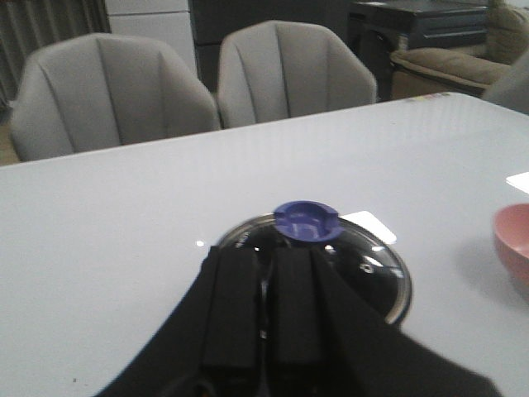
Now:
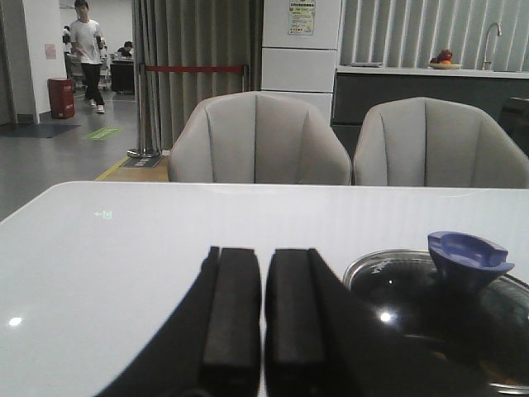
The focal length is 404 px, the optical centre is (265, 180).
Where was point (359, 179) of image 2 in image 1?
[226, 116]
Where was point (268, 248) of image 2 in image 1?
[141, 223]
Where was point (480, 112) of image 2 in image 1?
[326, 30]
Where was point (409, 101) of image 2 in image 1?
[261, 27]
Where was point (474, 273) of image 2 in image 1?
[312, 245]
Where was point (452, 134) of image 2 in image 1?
[305, 56]
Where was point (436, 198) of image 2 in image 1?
[295, 130]
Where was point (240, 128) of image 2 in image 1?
[89, 81]
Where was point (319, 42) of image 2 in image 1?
out of view
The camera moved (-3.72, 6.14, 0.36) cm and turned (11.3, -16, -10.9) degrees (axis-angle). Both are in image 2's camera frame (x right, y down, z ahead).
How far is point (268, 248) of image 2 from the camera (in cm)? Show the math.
Match in image 1: (141, 223)
Lens distortion: small
Without the rotation = (141, 223) rotated by (-11.3, 16, 10.9) degrees = (242, 289)
Parallax in y = 289 - 248 = 41 px
Pixels from centre = 289 - 180 = 109 px
Depth = (focal length * move down - pixels from centre * move ahead) / parallax = (404 * 6.14 - 109 * 0.36) / 41 = (2480.56 - 39.24) / 41 = 2441.32 / 41 = 59.5 cm
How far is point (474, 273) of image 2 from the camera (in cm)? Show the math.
Match in image 1: (312, 245)
Lens distortion: small
Without the rotation = (312, 245) rotated by (-11.3, 16, 10.9) degrees = (416, 360)
Parallax in y = 360 - 273 = 87 px
Pixels from centre = 360 - 180 = 180 px
Depth = (focal length * move down - pixels from centre * move ahead) / parallax = (404 * 6.14 - 180 * 0.36) / 87 = (2480.56 - 64.8) / 87 = 2415.76 / 87 = 27.8 cm
